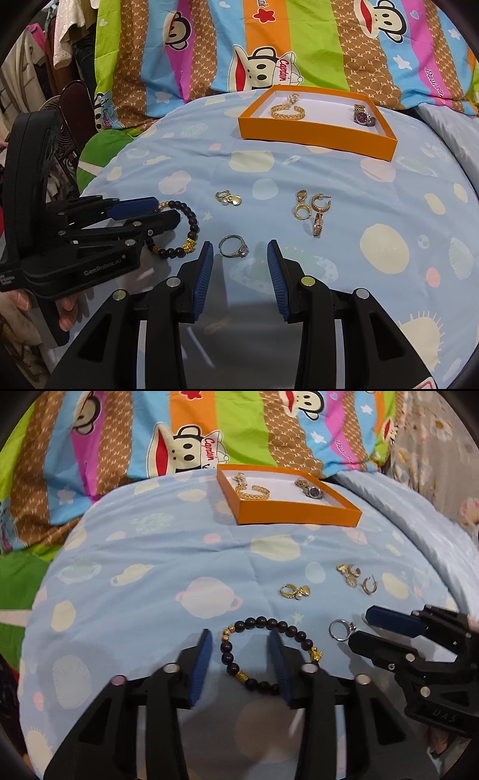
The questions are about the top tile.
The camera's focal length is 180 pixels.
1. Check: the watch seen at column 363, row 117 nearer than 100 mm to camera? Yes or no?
no
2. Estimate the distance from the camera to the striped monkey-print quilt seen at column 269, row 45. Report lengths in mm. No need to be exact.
392
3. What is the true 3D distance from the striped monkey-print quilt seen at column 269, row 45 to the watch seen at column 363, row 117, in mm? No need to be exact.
370
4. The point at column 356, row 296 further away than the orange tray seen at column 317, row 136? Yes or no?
no
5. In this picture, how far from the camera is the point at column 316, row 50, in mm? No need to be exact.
347
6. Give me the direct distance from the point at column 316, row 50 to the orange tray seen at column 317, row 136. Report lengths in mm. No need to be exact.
384
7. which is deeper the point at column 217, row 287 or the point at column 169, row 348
point at column 217, row 287
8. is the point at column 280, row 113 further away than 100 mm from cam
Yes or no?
yes
